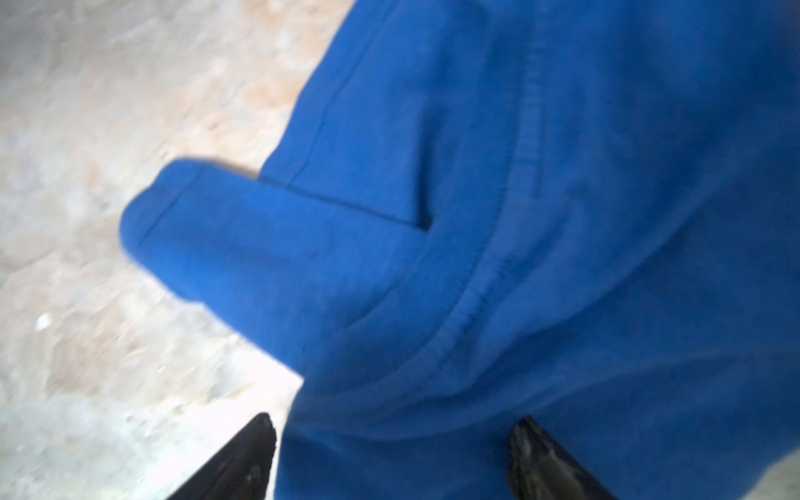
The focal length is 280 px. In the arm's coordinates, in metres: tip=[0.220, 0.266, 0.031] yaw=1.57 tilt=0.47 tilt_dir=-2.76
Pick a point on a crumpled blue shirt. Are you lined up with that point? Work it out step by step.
Crumpled blue shirt: pixel (563, 173)
Where the gripper would land: (390, 401)
Offset right in the picture ≈ 0.060 m
Offset up in the picture ≈ 0.080 m
Picture right, in the arm's axes = (cos(yaw), sin(yaw)) = (cos(1.57), sin(1.57)) = (0.001, 1.000)
Picture up, in the arm's axes = (-sin(yaw), cos(yaw)) = (-1.000, 0.001)
Move = offset right × picture right + offset up × picture up = 0.060 × (0.001, 1.000) + 0.080 × (-1.000, 0.001) = (-0.080, 0.060) m
New position = tip + move = (0.220, 0.266) + (-0.080, 0.060) = (0.140, 0.326) m
Length of the move = √((-0.080)² + 0.060²) = 0.100 m
Lined up (within 0.02 m)? 0.100 ≥ 0.02, so no
